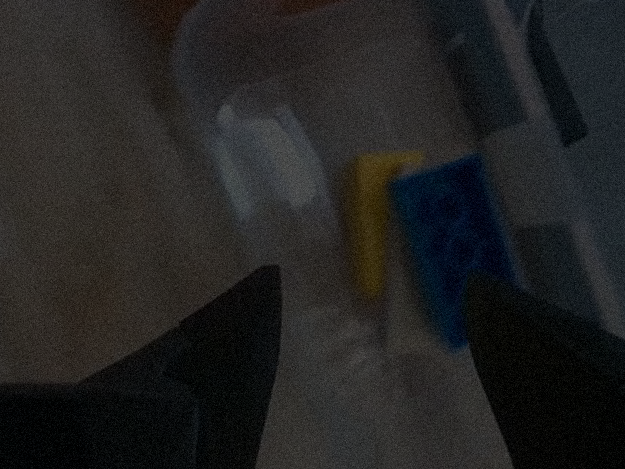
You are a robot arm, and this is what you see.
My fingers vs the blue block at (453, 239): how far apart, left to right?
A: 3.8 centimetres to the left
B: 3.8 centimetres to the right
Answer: B
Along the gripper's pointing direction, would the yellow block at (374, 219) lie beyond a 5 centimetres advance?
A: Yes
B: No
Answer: A
